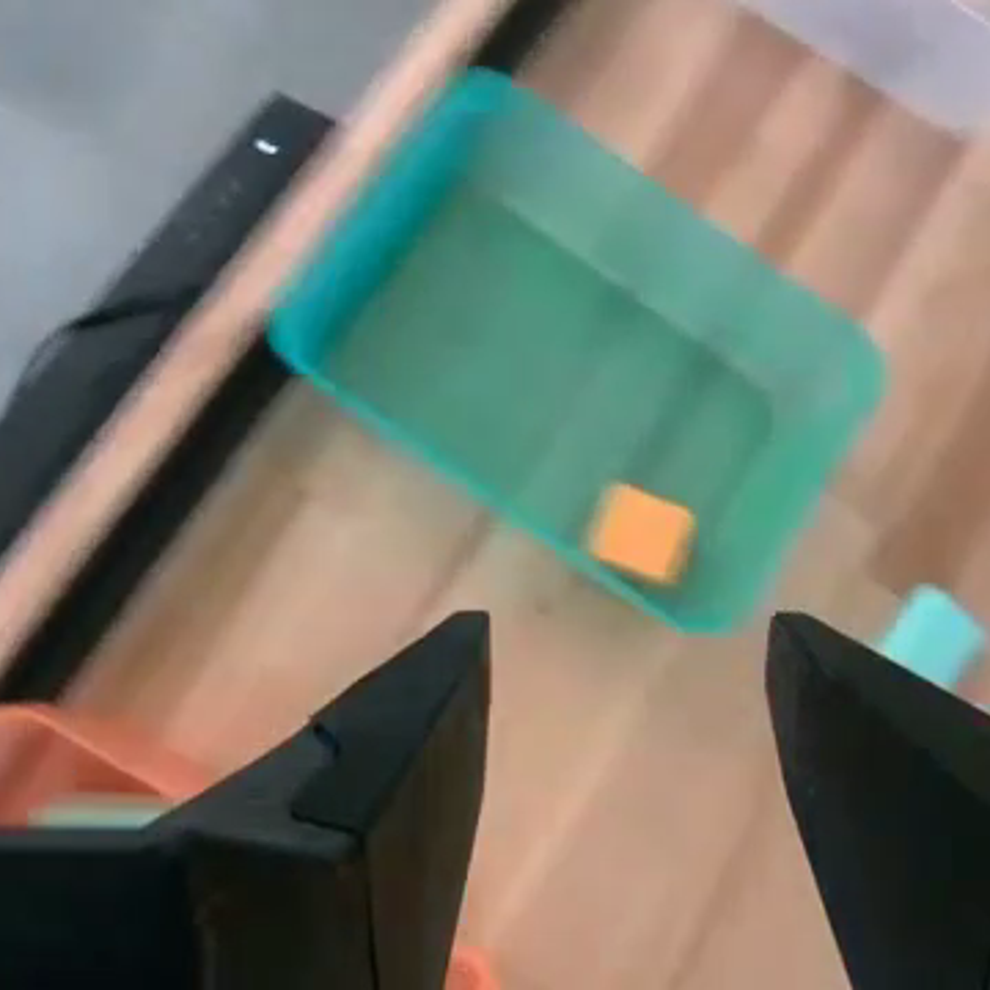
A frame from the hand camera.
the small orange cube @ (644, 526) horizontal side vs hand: Right
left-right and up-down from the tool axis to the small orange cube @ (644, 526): Right by 2.0 cm, down by 6.6 cm
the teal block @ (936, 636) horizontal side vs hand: Right
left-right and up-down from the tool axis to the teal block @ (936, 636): Right by 14.1 cm, down by 11.8 cm
